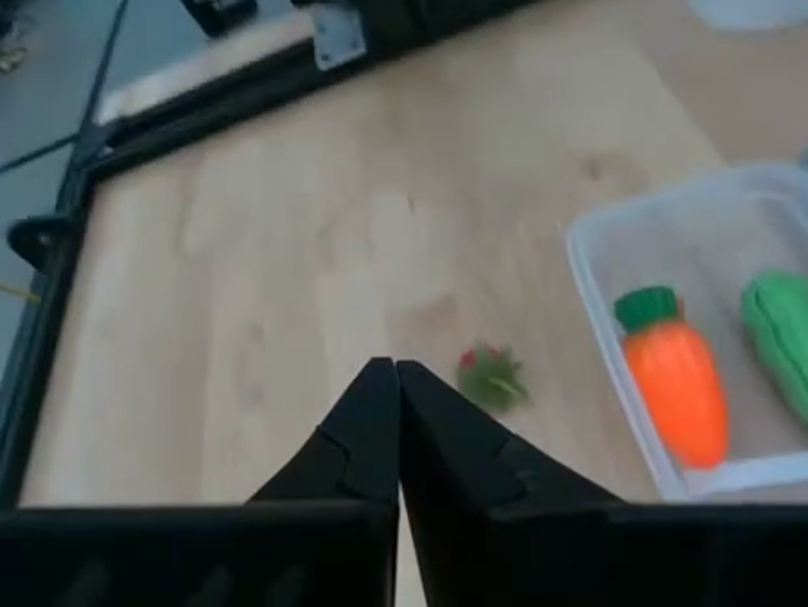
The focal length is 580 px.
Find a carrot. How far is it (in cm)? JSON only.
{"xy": [663, 345], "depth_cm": 27.5}
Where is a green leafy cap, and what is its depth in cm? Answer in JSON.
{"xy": [649, 304], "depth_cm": 29.3}
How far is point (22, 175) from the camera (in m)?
2.642
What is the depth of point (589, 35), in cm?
47.8
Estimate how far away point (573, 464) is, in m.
0.300
